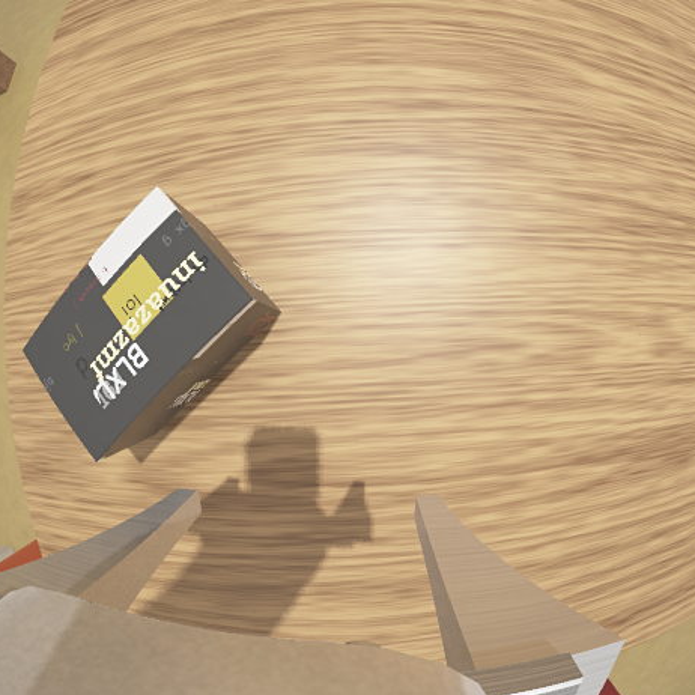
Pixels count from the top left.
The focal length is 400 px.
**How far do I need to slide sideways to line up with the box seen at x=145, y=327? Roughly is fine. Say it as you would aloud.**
seven centimetres to the left

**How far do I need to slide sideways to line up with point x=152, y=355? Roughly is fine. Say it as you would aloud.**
seven centimetres to the left

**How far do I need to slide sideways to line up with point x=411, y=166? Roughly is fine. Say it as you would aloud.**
five centimetres to the right

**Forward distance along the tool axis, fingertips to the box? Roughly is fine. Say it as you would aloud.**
five centimetres

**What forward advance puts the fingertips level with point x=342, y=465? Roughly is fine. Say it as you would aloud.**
eleven centimetres

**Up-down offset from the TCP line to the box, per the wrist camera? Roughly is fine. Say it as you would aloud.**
five centimetres up

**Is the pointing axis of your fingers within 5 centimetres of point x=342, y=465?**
yes

